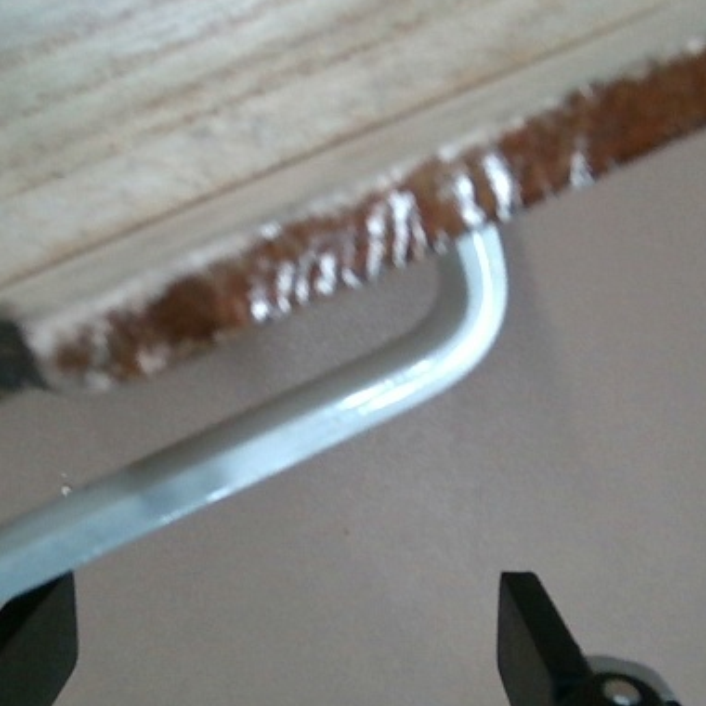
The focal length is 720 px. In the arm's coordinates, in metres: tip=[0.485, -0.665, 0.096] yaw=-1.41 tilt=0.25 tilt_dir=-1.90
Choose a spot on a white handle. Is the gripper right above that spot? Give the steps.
White handle: at (290, 446)
Where the gripper would land: (240, 453)
Error right in the picture ≈ 0.000 m
Error up in the picture ≈ 0.048 m
Picture right, in the arm's axes = (cos(yaw), sin(yaw)) = (cos(-1.41), sin(-1.41)) = (0.160, -0.987)
Picture up, in the arm's axes = (-sin(yaw), cos(yaw)) = (0.987, 0.160)
Move = error right × picture right + error up × picture up = 0.000 × (0.160, -0.987) + 0.048 × (0.987, 0.160) = (0.047, 0.008) m
Goal = tip + move = (0.485, -0.665) + (0.047, 0.008) = (0.532, -0.657) m
Length of the move = √(0.047² + 0.008²) = 0.048 m
Lined up (within 0.02 m)? 0.048 ≥ 0.02, so no
